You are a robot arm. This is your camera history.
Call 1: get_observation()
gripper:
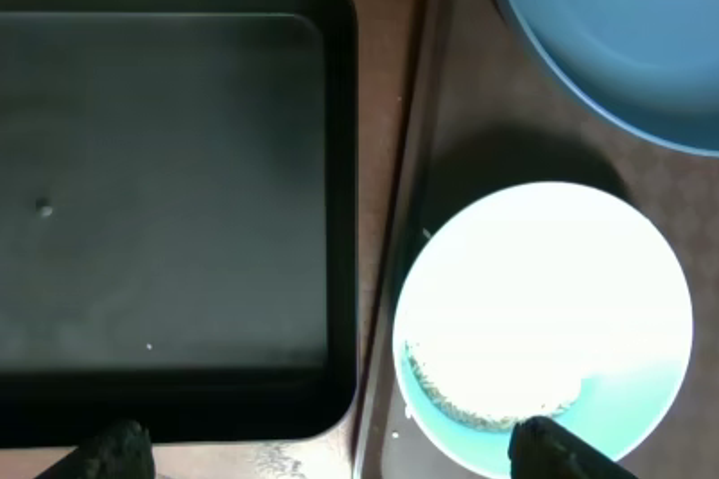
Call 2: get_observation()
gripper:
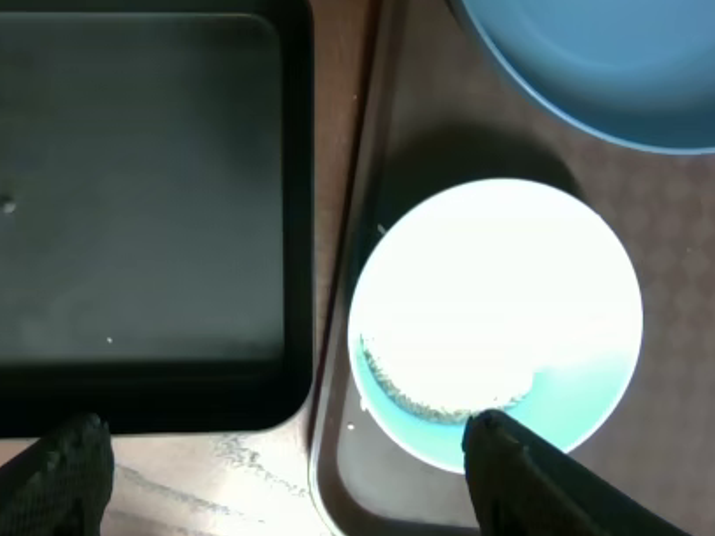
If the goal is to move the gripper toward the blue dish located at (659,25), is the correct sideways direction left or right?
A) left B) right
B
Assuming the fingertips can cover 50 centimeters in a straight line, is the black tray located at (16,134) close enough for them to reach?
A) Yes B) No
A
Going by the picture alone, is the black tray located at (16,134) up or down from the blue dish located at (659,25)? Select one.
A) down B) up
A
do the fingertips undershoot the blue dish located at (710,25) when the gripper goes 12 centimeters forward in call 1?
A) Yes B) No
A
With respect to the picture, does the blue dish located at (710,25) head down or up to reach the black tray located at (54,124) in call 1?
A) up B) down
B
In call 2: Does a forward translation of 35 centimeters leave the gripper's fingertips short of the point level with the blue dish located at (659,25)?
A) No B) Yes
A
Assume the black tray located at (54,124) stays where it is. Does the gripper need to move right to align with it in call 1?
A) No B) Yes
A
